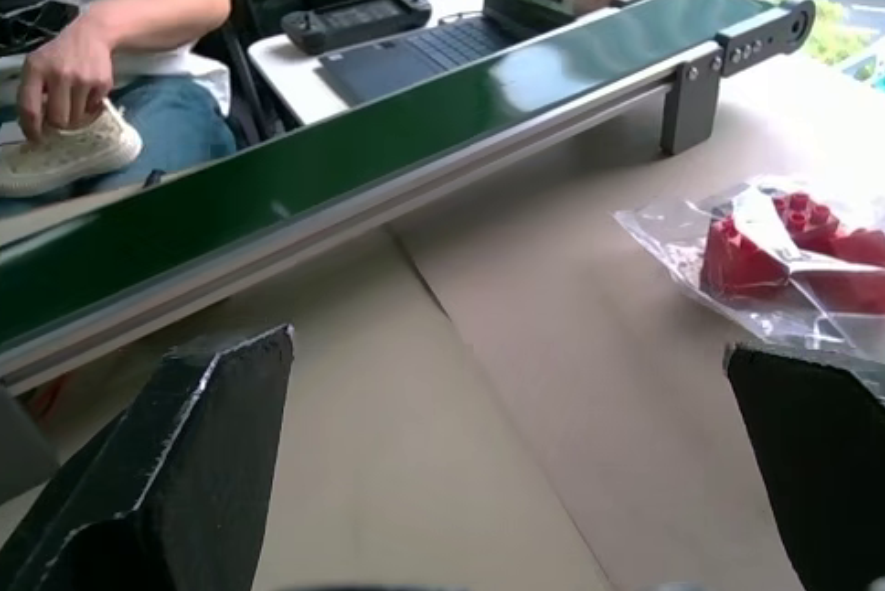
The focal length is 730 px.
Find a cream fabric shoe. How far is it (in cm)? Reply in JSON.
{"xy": [28, 169], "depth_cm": 74.1}
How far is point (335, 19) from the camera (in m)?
0.903
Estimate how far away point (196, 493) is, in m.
0.067
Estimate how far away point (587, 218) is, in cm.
44.4
